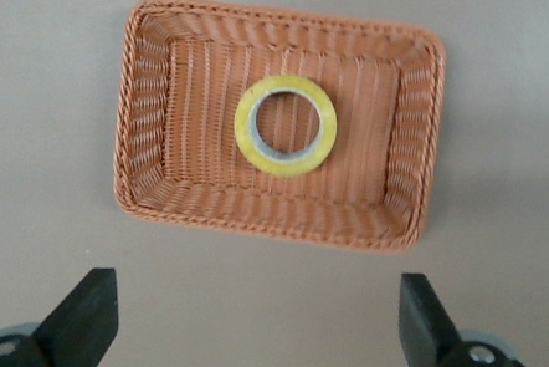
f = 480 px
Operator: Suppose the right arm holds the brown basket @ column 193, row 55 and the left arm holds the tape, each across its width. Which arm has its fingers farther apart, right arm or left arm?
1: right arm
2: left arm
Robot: 1
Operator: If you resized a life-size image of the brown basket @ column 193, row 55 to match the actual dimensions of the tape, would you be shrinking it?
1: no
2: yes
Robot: 2
